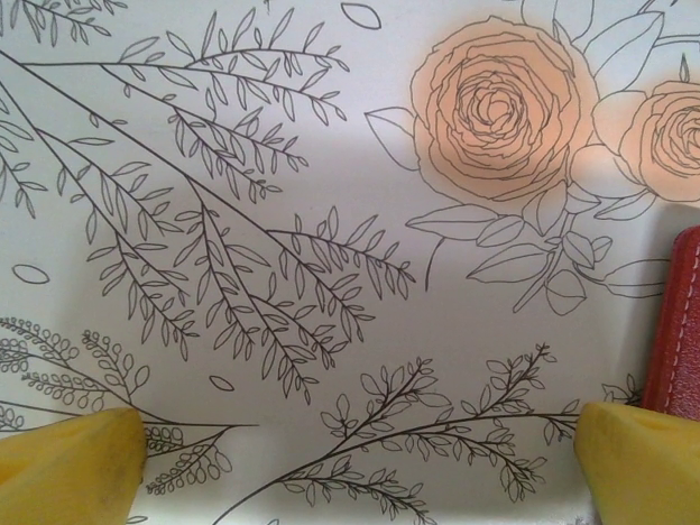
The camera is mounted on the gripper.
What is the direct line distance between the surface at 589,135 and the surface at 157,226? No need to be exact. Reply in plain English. That's roughly 95 mm.
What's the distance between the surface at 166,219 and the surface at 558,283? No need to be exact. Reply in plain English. ~86 mm
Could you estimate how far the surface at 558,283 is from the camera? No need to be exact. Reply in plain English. Around 95 mm.
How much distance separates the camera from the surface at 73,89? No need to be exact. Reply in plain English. About 93 mm from the camera.
